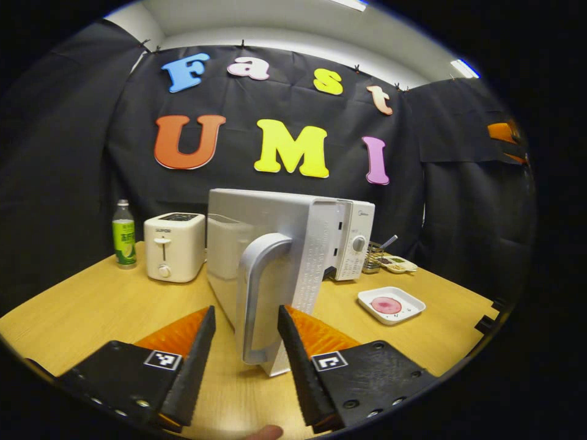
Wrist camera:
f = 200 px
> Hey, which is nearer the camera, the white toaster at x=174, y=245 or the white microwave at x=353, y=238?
The white toaster.
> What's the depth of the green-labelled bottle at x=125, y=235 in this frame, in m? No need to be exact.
About 0.35 m.
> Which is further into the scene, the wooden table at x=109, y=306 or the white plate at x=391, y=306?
The white plate.
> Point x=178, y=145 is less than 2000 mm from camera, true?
Yes.
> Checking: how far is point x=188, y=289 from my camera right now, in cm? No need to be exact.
About 36 cm.
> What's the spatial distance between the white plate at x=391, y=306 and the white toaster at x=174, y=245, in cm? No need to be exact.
About 53 cm.
